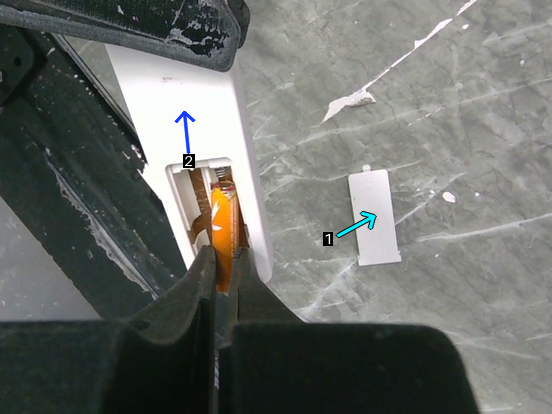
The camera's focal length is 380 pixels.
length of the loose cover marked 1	2.5 in
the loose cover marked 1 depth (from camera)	9.3 in
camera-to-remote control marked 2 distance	4.5 in
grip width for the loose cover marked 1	0.9 in
